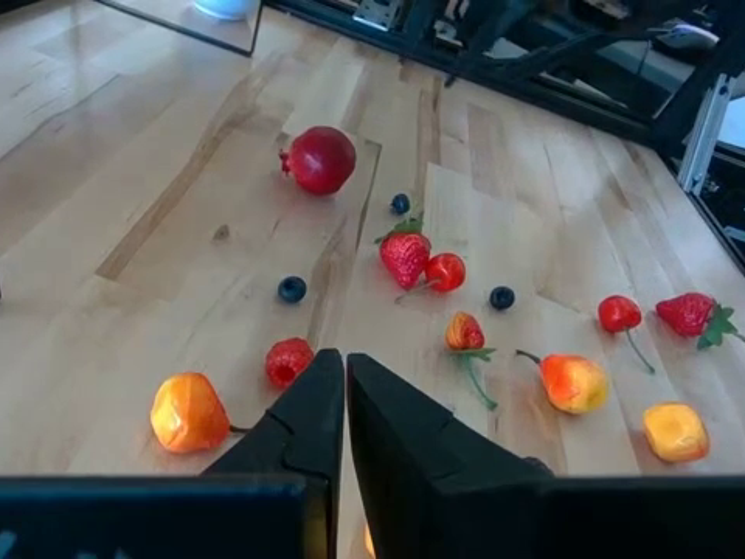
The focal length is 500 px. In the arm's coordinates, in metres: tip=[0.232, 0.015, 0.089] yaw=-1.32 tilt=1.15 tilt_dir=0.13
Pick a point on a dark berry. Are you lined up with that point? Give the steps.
Dark berry: pixel (292, 284)
Going straight down, the gripper lands at: (246, 551)
Error right in the image ~ 0.015 m
Error up in the image ~ 0.142 m
Image right, in the arm's axes = (cos(yaw), sin(yaw)) = (cos(-1.32), sin(-1.32)) = (0.248, -0.969)
Image up, in the arm's axes = (-sin(yaw), cos(yaw)) = (0.969, 0.248)
Move = error right * image right + error up * image up = 0.015 * (0.248, -0.969) + 0.142 * (0.969, 0.248) = (0.141, 0.021) m
Goal = tip + move = (0.232, 0.015) + (0.141, 0.021) = (0.373, 0.036) m
Distance to move = sqrt(0.141**2 + 0.021**2) = 0.143 m
Lined up (within 0.02 m)? 0.143 >= 0.02, so no
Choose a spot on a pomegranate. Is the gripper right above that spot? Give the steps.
Pomegranate: pixel (320, 156)
Going straight down, the gripper lands at: (246, 551)
Error right in the image ~ 0.028 m
Error up in the image ~ 0.250 m
Image right, in the arm's axes = (cos(yaw), sin(yaw)) = (cos(-1.32), sin(-1.32)) = (0.248, -0.969)
Image up, in the arm's axes = (-sin(yaw), cos(yaw)) = (0.969, 0.248)
Move = error right * image right + error up * image up = 0.028 * (0.248, -0.969) + 0.250 * (0.969, 0.248) = (0.249, 0.035) m
Goal = tip + move = (0.232, 0.015) + (0.249, 0.035) = (0.481, 0.050) m
Distance to move = sqrt(0.249**2 + 0.035**2) = 0.251 m
Lined up (within 0.02 m)? 0.251 >= 0.02, so no
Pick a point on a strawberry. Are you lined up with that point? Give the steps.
Strawberry: pixel (696, 317)
Going straight down, the gripper lands at: (246, 551)
Error right in the image ~ 0.317 m
Error up in the image ~ 0.176 m
Image right, in the arm's axes = (cos(yaw), sin(yaw)) = (cos(-1.32), sin(-1.32)) = (0.248, -0.969)
Image up, in the arm's axes = (-sin(yaw), cos(yaw)) = (0.969, 0.248)
Move = error right * image right + error up * image up = 0.317 * (0.248, -0.969) + 0.176 * (0.969, 0.248) = (0.249, -0.264) m
Goal = tip + move = (0.232, 0.015) + (0.249, -0.264) = (0.481, -0.249) m
Distance to move = sqrt(0.249**2 + (-0.264)**2) = 0.363 m
Lined up (within 0.02 m)? 0.363 >= 0.02, so no
